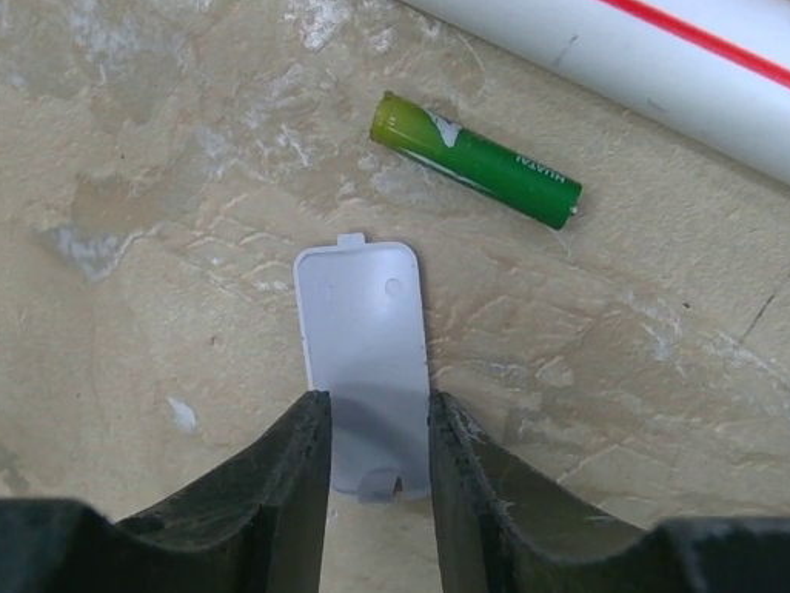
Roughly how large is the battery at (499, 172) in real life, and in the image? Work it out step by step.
True size ≈ 4.3 cm
Endpoints: (376, 113), (576, 209)
Apparent size = √((576 - 376)² + (209 - 113)²) = 222 px
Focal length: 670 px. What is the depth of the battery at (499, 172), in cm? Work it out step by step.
Distance from the camera = focal length · true size / apparent size = 670 · 4.3 / 222 = 13.0 cm
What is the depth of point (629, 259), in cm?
13.6
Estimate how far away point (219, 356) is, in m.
0.161
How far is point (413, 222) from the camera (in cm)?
14.4
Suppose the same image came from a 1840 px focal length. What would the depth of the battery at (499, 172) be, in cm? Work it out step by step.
Distance from the camera = focal length · true size / apparent size = 1840 · 4.3 / 222 = 35.6 cm
